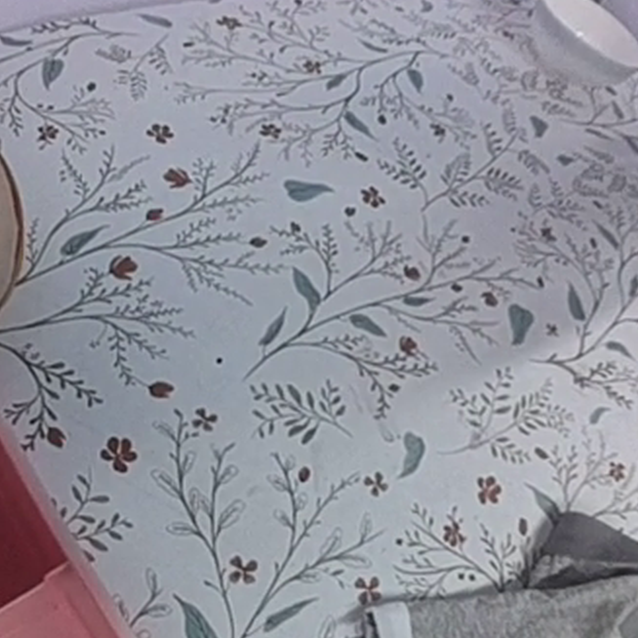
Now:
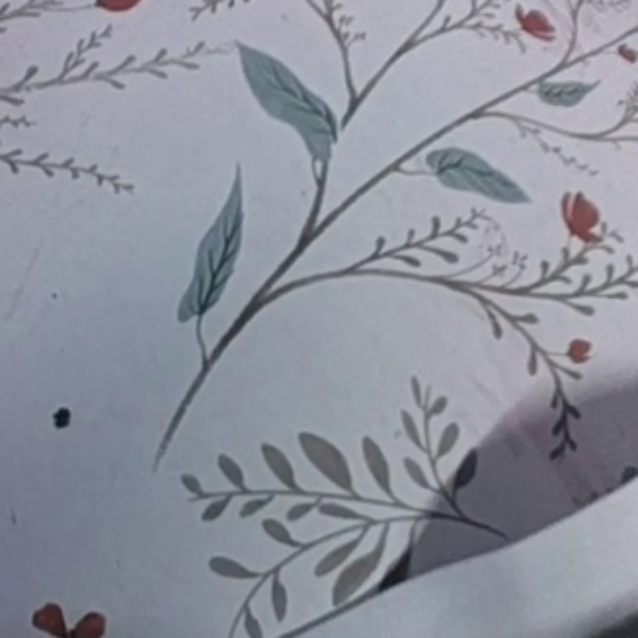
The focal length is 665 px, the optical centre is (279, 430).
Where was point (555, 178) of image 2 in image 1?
[399, 330]
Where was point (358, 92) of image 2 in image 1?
[330, 290]
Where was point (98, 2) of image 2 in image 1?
[251, 242]
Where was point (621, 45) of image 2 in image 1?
[454, 284]
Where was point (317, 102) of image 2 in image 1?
[315, 291]
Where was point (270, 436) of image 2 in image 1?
[279, 382]
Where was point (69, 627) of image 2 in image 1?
[206, 416]
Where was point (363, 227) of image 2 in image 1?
[322, 332]
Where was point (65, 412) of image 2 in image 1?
[220, 359]
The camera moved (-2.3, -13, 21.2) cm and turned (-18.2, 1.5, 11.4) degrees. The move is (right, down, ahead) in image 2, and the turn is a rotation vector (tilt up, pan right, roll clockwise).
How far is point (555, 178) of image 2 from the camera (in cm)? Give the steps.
Match in image 1: (399, 330)
Lens distortion: too large to triangulate
Depth by eye ~ 12.7 cm
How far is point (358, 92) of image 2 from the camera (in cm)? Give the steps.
Match in image 1: (330, 290)
Lens distortion: too large to triangulate
Depth by eye ~ 11.7 cm
